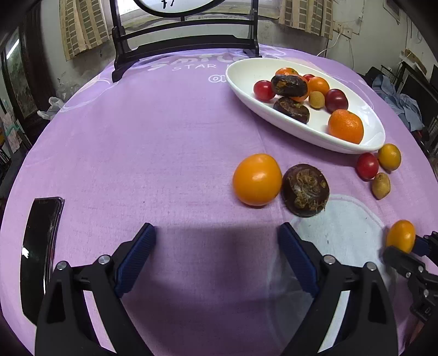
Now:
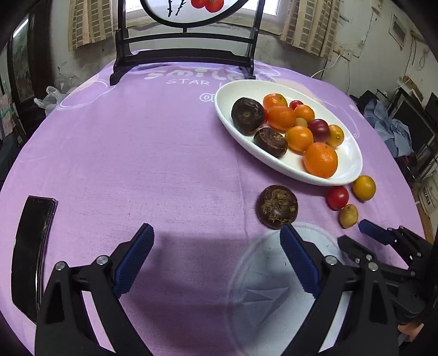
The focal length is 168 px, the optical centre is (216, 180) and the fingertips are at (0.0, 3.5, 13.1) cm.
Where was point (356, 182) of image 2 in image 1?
[381, 152]
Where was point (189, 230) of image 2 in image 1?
[217, 212]
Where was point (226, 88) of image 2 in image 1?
[235, 66]
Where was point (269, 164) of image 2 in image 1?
[295, 134]
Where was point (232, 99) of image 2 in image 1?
[243, 75]
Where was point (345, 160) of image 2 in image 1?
[367, 128]
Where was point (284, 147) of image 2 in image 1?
[307, 114]
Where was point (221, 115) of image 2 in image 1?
[236, 88]
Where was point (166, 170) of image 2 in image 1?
[183, 150]
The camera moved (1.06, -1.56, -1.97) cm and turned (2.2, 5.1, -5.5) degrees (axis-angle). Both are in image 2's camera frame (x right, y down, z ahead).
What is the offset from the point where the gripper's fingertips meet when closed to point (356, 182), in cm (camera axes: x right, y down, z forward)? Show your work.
In image 1: (381, 152)
Lens distortion: too large to triangulate
Depth by eye ≈ 18.2 cm
Right of the camera ≈ 20.3 cm
Down from the camera ≈ 0.3 cm
Offset = (right, down, depth) − fingertips = (20.3, 0.3, 18.2) − (0.0, 3.5, 13.1) = (20.3, -3.2, 5.1) cm
Between the fingers? no
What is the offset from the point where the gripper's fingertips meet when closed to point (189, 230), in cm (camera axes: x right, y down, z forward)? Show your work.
In image 1: (217, 212)
Lens distortion: too large to triangulate
Depth by eye ≈ 14.3 cm
Right of the camera ≈ -2.4 cm
Down from the camera ≈ 4.4 cm
Offset = (right, down, depth) − fingertips = (-2.4, 4.4, 14.3) − (0.0, 3.5, 13.1) = (-2.4, 0.9, 1.2) cm
Between the fingers? maybe
